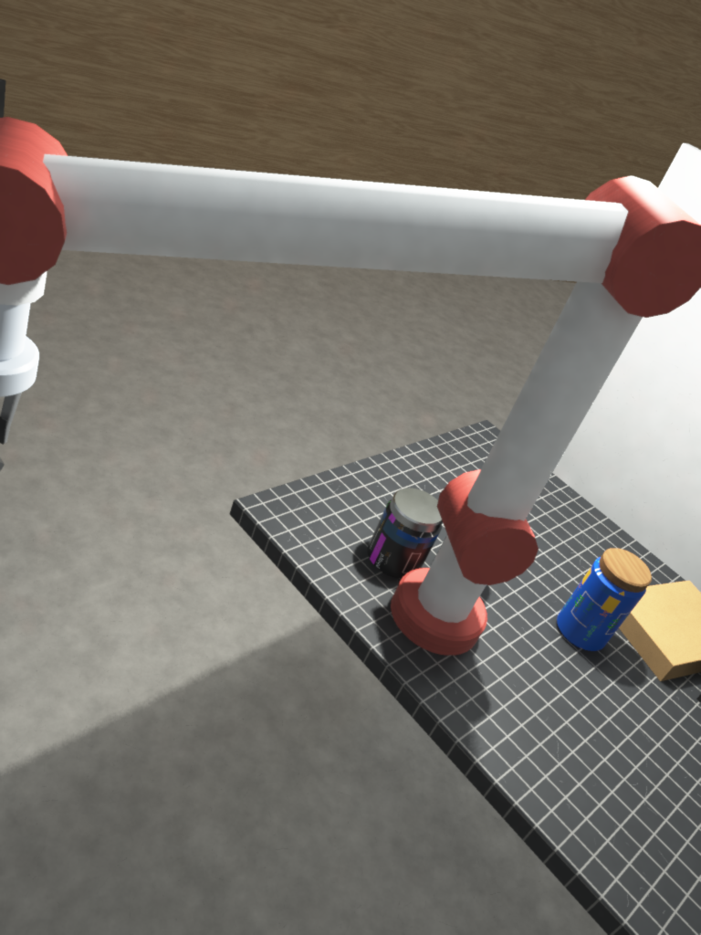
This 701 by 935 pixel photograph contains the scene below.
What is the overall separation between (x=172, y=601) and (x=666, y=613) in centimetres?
137.8

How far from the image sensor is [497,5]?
3767 millimetres

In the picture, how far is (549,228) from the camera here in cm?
66.8

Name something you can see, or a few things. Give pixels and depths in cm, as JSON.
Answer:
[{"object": "box", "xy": [667, 629], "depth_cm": 109.9}]

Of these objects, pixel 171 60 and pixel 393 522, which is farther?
pixel 171 60

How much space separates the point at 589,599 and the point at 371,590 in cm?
27.7

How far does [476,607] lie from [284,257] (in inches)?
21.45

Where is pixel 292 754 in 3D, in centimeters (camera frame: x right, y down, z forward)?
(-13.7, 67.6, 190.3)

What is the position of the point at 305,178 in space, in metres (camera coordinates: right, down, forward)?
(-0.036, -0.228, 0.637)

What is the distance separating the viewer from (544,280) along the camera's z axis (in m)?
5.079

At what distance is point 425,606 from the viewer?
3.203 feet

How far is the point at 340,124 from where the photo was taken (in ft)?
12.581

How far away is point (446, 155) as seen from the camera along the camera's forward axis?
4.193 meters

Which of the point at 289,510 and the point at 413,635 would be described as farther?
the point at 289,510

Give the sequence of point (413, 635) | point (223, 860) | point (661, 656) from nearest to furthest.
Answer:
point (413, 635) < point (661, 656) < point (223, 860)

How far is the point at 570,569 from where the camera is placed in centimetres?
119.3

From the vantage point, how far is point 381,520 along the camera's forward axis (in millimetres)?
1038

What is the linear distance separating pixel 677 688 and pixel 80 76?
3.232 metres
